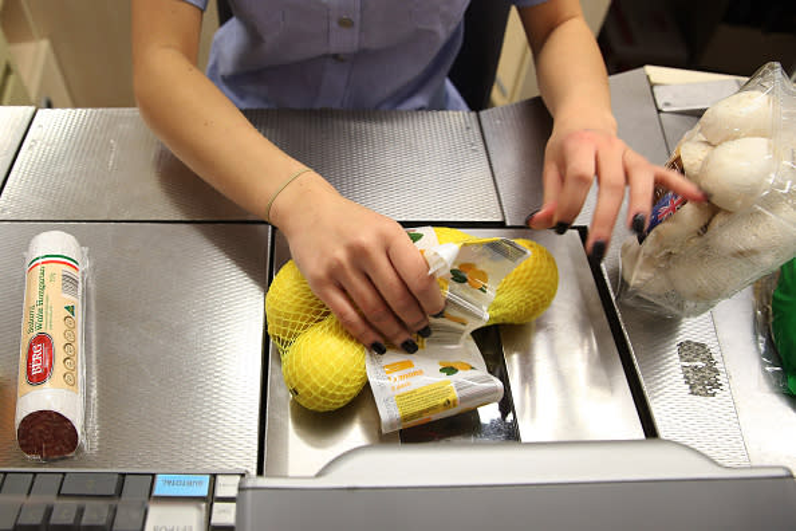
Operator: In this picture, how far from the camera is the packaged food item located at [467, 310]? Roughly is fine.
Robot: 757 millimeters
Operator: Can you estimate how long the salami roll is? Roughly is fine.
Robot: 196 millimeters
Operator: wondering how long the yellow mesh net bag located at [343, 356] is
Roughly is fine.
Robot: 259 millimeters
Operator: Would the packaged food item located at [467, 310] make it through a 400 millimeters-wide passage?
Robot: yes
